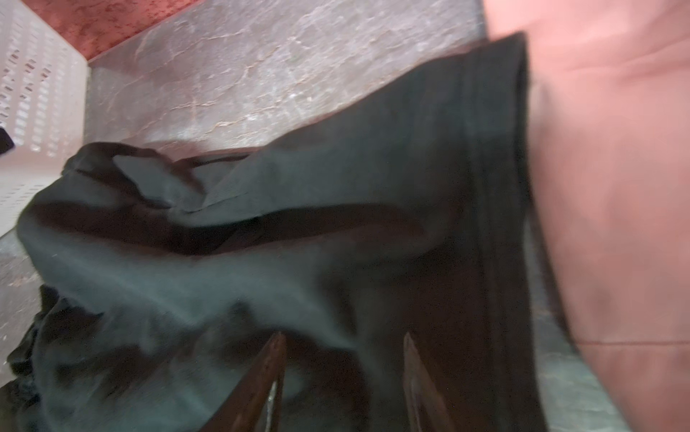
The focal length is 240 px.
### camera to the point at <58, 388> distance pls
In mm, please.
around 149 mm

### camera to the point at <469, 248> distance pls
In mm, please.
around 124 mm

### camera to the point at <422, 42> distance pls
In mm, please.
around 166 mm

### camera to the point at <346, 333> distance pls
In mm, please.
around 127 mm

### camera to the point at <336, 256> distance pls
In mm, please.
around 126 mm

